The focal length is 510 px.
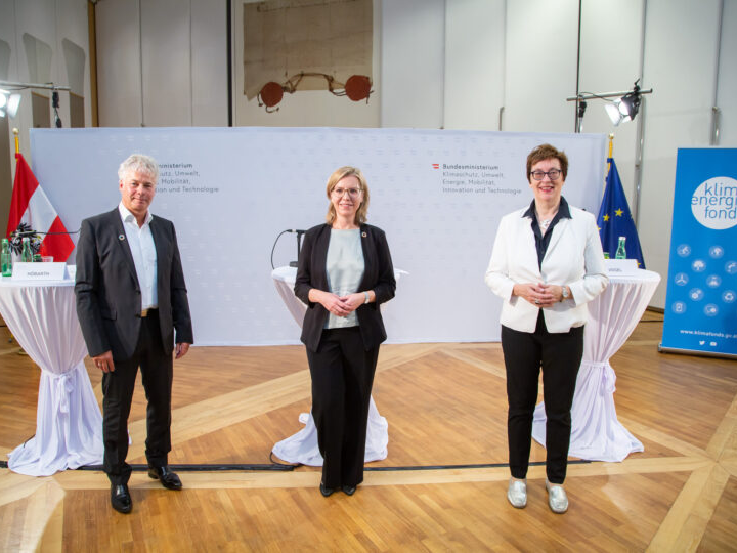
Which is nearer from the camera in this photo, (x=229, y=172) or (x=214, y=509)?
(x=214, y=509)

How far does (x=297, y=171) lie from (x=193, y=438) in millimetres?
2421

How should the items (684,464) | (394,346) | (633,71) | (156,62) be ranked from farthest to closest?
1. (156,62)
2. (633,71)
3. (394,346)
4. (684,464)

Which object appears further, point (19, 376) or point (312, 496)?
point (19, 376)

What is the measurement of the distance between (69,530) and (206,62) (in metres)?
7.81

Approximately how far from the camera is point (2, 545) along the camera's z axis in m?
1.98

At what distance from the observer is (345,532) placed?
2.08 meters

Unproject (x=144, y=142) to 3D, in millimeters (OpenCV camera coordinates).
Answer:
(-1921, -1147, 4305)

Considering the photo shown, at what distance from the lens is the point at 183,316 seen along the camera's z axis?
2324 millimetres

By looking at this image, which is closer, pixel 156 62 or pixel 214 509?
pixel 214 509

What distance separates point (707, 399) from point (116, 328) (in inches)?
154

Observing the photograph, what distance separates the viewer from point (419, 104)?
7.78 m

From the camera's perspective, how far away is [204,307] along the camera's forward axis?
178 inches

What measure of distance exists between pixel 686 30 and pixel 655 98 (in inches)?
31.6

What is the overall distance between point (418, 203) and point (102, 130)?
2799mm

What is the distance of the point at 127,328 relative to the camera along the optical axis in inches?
80.8

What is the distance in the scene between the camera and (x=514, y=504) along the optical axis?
226cm

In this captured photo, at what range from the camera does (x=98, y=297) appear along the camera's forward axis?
2.07 metres

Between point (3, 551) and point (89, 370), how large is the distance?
8.62 ft

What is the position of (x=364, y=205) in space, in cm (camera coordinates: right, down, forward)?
(-2, -32, 227)

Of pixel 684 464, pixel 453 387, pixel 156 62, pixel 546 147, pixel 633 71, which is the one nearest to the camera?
pixel 546 147

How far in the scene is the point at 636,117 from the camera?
21.5ft

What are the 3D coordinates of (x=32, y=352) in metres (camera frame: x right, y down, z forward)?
(-1.75, 0.40, 2.60)
